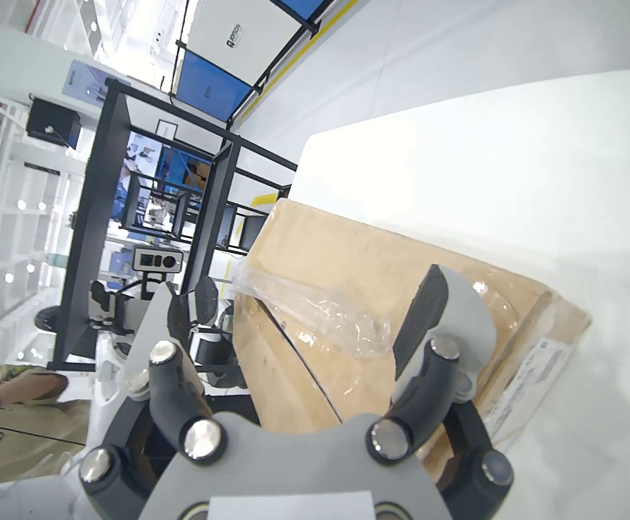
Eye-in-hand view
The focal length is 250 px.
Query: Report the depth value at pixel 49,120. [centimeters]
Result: ~251.0 centimeters
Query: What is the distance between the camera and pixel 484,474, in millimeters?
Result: ~62 millimeters
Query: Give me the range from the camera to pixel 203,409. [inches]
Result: ~2.6 inches
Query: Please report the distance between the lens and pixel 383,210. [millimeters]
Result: ~420 millimeters
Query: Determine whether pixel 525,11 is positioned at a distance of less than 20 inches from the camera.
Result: No
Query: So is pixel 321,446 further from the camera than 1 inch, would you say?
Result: Yes
